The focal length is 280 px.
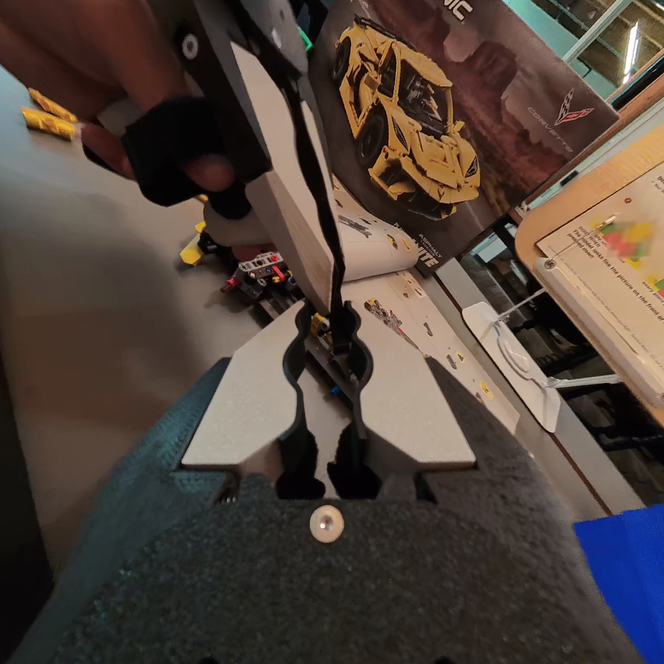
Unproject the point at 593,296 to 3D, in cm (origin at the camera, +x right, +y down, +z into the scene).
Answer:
(32.6, -4.4, 34.6)

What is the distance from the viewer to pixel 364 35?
1.259ft

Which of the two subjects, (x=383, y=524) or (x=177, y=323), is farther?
(x=177, y=323)

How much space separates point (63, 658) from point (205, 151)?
13.1 cm

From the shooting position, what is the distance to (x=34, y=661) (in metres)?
0.039

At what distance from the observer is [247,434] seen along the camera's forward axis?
0.229 ft

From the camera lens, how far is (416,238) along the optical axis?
1.449 feet

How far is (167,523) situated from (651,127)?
407.8 centimetres

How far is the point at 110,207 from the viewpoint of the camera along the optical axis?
197mm

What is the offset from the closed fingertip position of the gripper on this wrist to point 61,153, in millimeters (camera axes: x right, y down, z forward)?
(-191, -112, 45)

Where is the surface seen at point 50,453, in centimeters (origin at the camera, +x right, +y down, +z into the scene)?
(-11.8, 5.1, 11.7)

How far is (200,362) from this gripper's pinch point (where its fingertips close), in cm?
9.1

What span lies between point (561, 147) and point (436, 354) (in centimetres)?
27.9

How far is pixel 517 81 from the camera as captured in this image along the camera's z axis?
1.058 ft

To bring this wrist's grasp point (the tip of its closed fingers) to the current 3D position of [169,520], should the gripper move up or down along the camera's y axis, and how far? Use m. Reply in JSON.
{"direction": "down", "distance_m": 0.051}

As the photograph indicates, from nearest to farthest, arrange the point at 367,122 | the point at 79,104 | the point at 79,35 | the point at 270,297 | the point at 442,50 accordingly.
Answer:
1. the point at 79,35
2. the point at 79,104
3. the point at 270,297
4. the point at 442,50
5. the point at 367,122

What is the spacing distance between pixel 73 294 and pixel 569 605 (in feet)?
0.724

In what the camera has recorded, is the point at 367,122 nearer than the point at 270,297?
No

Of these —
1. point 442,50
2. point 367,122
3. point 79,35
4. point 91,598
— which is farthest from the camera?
point 367,122

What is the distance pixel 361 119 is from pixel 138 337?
0.446 m

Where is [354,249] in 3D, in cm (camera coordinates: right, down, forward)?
(2.4, -8.8, 29.8)

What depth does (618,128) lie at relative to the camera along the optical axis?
2.129m

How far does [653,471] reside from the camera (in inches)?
109.82

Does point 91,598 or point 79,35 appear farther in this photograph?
point 79,35

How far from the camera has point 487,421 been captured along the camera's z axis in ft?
0.239

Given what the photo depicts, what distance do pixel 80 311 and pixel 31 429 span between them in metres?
0.063

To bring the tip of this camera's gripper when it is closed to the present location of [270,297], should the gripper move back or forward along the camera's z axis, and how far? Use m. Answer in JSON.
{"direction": "forward", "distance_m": 0.082}
